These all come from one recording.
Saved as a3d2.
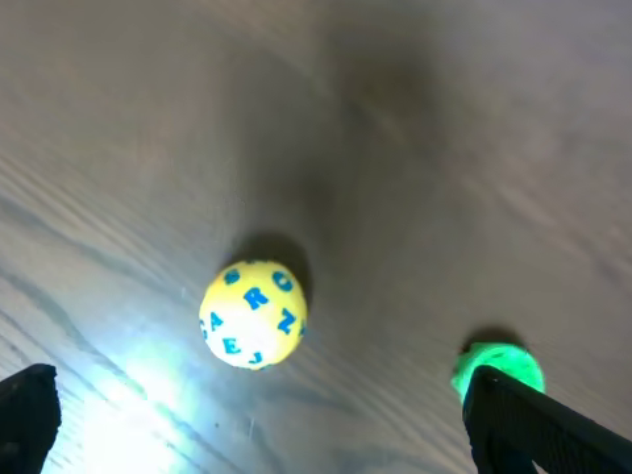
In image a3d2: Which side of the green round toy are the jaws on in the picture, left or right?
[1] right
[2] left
2
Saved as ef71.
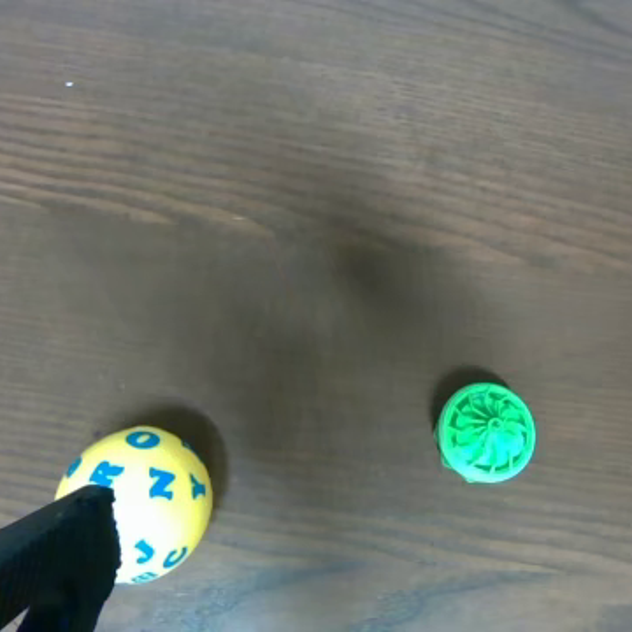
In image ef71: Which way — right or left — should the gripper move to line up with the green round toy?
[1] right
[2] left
1
